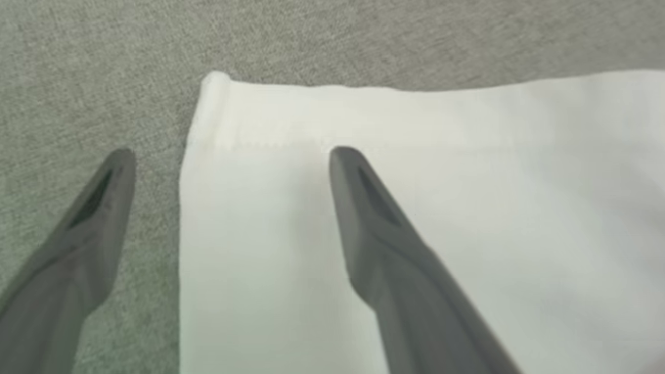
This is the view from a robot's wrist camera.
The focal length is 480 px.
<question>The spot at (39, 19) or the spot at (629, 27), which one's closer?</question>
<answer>spot at (39, 19)</answer>
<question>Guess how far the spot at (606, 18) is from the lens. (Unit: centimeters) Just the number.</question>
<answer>17.5</answer>
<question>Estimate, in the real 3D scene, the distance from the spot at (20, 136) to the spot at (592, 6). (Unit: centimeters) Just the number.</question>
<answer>18.6</answer>
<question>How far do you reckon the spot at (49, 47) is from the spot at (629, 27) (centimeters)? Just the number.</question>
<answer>18.7</answer>
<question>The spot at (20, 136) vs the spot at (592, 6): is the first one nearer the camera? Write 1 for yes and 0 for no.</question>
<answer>1</answer>
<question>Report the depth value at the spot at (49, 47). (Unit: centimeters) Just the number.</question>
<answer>11.8</answer>
